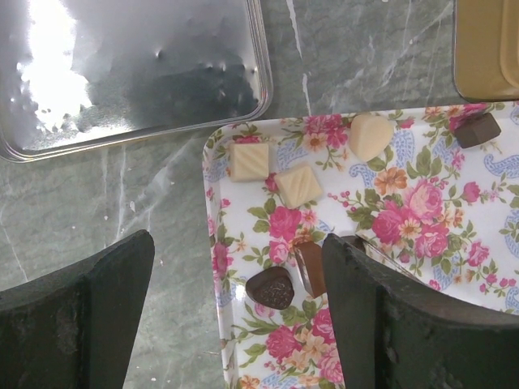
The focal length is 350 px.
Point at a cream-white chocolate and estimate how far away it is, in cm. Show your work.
Position in the image: (300, 188)
Endpoints: (280, 193), (316, 177)
Size in the image = √((316 - 280)² + (193 - 177)²) = 39 px
Physical size ≈ 2.7 cm
Depth = focal length × physical size / size in the image = 350 × 2.7 / 39 = 24.2 cm
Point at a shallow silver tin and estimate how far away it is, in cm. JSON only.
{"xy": [106, 72], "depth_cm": 23.3}
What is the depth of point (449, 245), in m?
0.27
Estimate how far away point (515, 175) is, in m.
0.27
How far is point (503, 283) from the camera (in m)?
0.28
